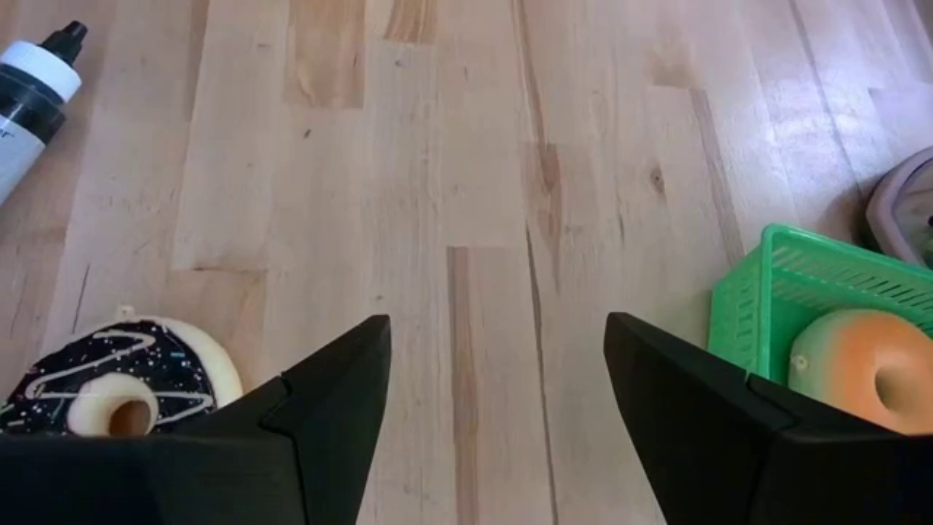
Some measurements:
Input: What advance is still needed to bring the fingertips level with the green basket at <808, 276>?
Output: 12.3 cm
Input: Please give the horizontal and the vertical move that line up the jaws with the donut at <860, 369>.
Output: Right 18.1 cm / down 7.5 cm
Input: how far ahead of the gripper tips is the donut at <860, 369> along its axis
Output: 9.9 cm
Input: What's the sideways correction so the jaws line up with the green basket?
Output: Right 16.2 cm
